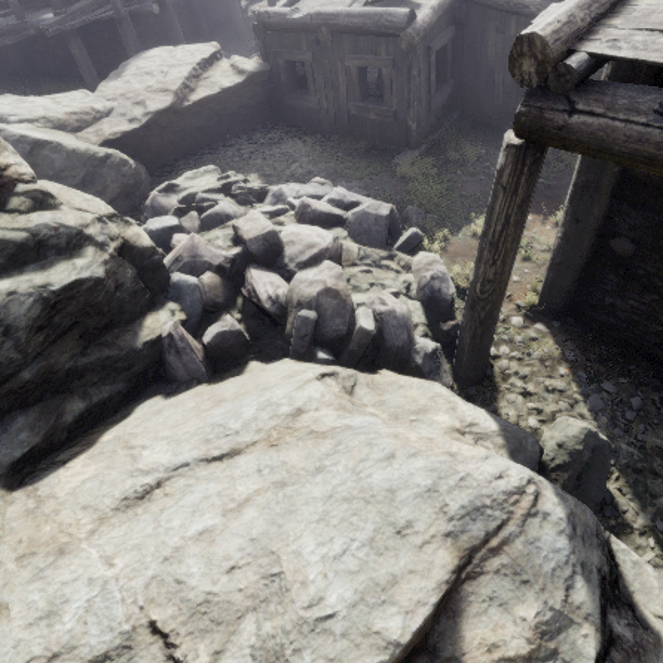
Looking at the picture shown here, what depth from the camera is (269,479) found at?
4380mm

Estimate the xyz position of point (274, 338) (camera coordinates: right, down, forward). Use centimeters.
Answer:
(-79, 5, 677)

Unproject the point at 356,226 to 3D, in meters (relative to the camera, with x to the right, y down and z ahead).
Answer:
(0.43, -1.82, 7.95)

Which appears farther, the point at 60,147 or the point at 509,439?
the point at 60,147

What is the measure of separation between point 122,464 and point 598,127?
203 inches

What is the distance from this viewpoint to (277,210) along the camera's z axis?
334 inches

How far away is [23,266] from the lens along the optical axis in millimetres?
5288

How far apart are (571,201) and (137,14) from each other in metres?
14.6

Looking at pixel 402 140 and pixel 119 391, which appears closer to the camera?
pixel 119 391

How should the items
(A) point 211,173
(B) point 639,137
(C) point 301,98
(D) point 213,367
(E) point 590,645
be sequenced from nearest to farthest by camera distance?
(B) point 639,137 → (E) point 590,645 → (D) point 213,367 → (A) point 211,173 → (C) point 301,98

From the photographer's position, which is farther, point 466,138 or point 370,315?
point 466,138

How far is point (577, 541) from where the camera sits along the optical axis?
3.89 metres

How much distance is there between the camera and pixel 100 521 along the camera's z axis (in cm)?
439

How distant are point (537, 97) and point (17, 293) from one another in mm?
5323

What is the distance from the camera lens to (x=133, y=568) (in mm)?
3928

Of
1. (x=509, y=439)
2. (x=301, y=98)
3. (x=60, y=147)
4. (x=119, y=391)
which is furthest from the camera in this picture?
(x=301, y=98)

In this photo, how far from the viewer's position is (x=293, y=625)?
358 cm

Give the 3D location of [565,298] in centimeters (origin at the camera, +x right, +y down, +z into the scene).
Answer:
(354, -54, 705)

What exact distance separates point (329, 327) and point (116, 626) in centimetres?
375

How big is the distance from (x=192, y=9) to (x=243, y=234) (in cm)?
1752

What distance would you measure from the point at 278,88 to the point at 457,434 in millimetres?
11315

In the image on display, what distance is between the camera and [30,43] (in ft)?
56.2

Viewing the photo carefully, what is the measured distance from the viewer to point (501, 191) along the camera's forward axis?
4526mm
